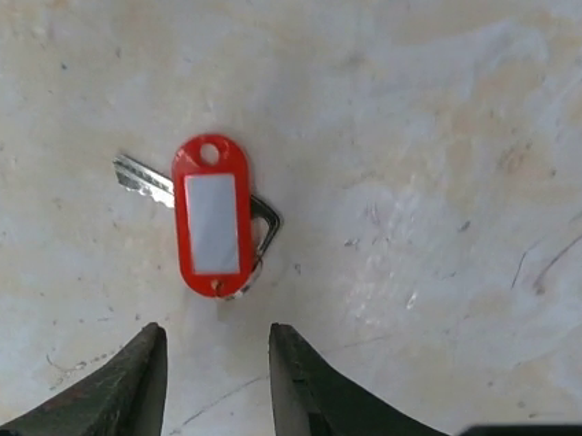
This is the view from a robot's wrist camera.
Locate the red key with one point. x=212, y=214
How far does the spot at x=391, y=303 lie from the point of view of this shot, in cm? 16.9 cm
